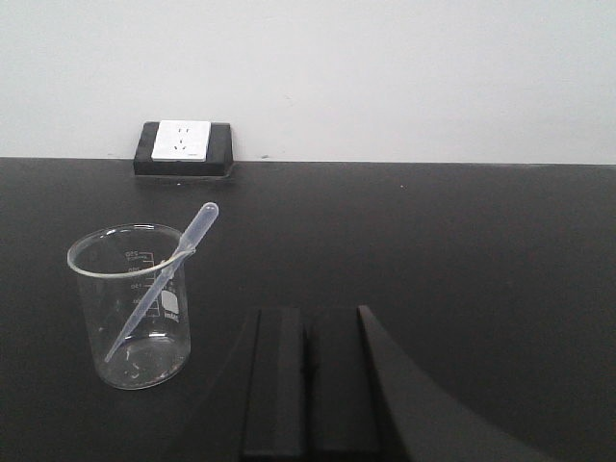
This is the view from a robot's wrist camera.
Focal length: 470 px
> What's the grasp width for the wall socket at pixel x=183, y=140? (Unit: cm) Number only.
8.5
> From this vantage point, how far off is the wall socket at pixel x=183, y=140? (Unit: cm) Number only.
77.7
